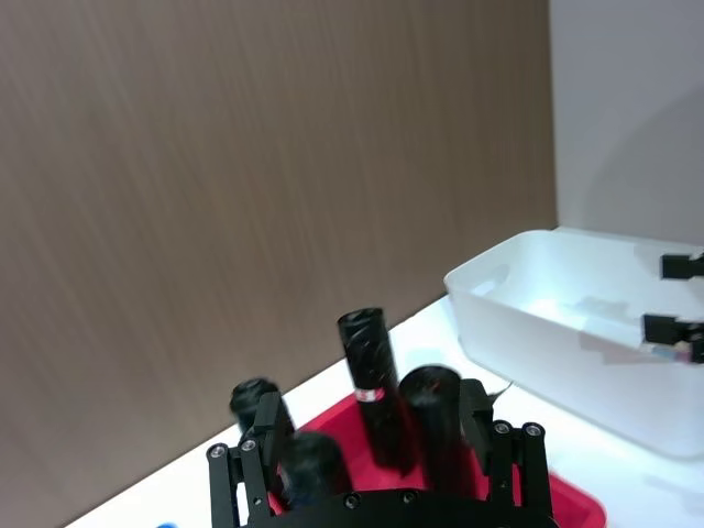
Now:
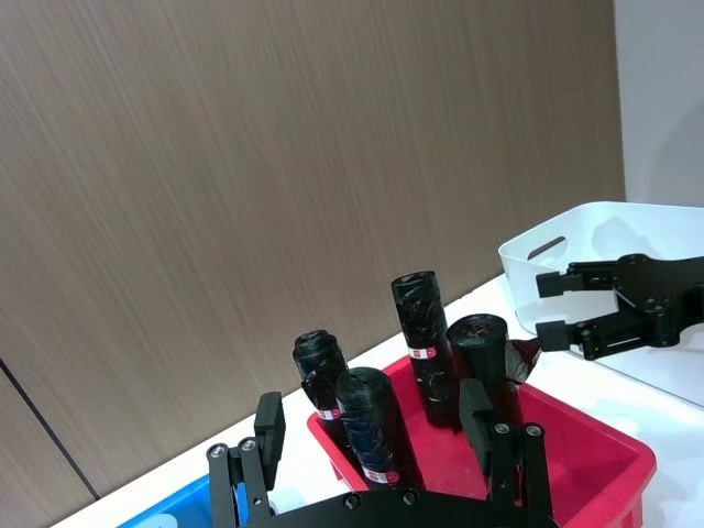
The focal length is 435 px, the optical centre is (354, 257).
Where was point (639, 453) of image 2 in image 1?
[589, 510]
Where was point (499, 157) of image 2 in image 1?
[445, 181]
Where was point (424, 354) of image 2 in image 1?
[371, 396]
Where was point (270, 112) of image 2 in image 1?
[208, 127]
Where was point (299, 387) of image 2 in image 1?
[235, 422]
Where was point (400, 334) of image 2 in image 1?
[343, 361]
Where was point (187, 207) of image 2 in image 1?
[109, 229]
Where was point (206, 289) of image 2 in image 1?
[130, 321]
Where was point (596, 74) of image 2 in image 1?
[536, 103]
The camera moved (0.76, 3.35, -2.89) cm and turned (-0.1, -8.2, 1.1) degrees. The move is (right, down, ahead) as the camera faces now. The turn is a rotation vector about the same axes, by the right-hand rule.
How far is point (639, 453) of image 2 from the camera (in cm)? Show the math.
Same point in image 1: (589, 510)
Lens distortion: small
Without the rotation = (589, 510) rotated by (0.1, 8.2, -1.1) degrees = (682, 528)
Disparity in y = 528 − 453 = 75 px
Pixels from centre = 528 − 257 = 271 px
Depth = (focal length × move down − pixels from centre × move ahead) ÷ disparity = (435 × 3.35 − 271 × (-2.89)) ÷ 75 = (1457.25 − (-783.19)) ÷ 75 = 2240.44 ÷ 75 = 29.9 cm
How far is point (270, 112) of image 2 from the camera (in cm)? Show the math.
Same point in image 1: (208, 127)
Lens distortion: small
Without the rotation = (208, 127) rotated by (0.1, 8.2, -1.1) degrees = (272, 133)
Disparity in y = 133 − 112 = 21 px
Pixels from centre = 133 − 257 = -124 px
Depth = (focal length × move down − pixels from centre × move ahead) ÷ disparity = (435 × 3.35 − (-124) × (-2.89)) ÷ 21 = (1457.25 − 358.36) ÷ 21 = 1098.89 ÷ 21 = 52.3 cm
